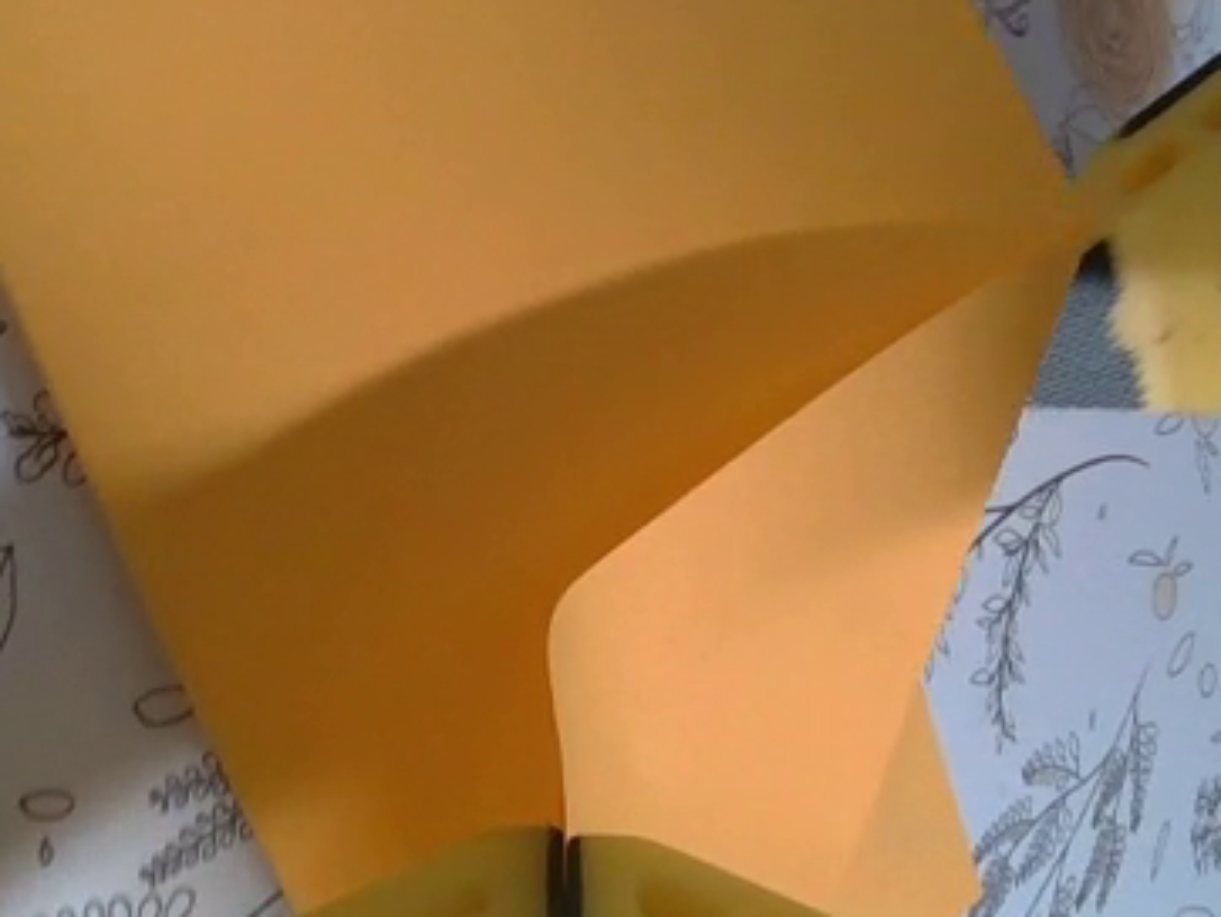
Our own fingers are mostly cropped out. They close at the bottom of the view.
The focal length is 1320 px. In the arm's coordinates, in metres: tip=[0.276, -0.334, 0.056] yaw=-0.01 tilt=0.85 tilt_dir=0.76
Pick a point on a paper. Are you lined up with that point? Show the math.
Paper: pixel (423, 116)
Where the gripper would land if lowered straight down: (304, 819)
Gap right in the image ≈ 0.009 m
Gap up in the image ≈ 0.068 m
Image right, in the arm's axes = (cos(yaw), sin(yaw)) = (cos(-0.01), sin(-0.01)) = (1.000, -0.010)
Image up, in the arm's axes = (-sin(yaw), cos(yaw)) = (0.010, 1.000)
Move = gap right × image right + gap up × image up = 0.009 × (1.000, -0.010) + 0.068 × (0.010, 1.000) = (0.010, 0.068) m
New position = tip + move = (0.276, -0.334) + (0.010, 0.068) = (0.286, -0.266) m
Distance to move = √(0.010² + 0.068²) = 0.069 m
Lined up (within 0.02 m)? 0.069 ≥ 0.02, so no
